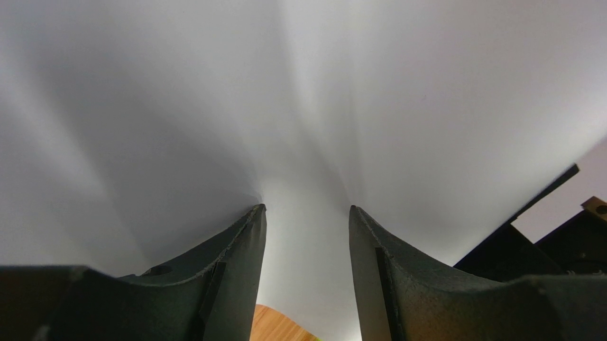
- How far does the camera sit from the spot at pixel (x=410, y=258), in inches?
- I'd say 3.4 in.
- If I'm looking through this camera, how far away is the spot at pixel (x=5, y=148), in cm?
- Roughly 6.4 cm.
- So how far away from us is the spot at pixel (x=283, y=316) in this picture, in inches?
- The depth is 8.9 in.
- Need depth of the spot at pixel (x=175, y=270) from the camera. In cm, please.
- It's roughly 7.1 cm from the lens.
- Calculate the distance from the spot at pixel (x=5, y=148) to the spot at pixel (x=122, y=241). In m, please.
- 0.042 m
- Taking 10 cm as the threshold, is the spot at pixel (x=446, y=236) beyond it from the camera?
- yes
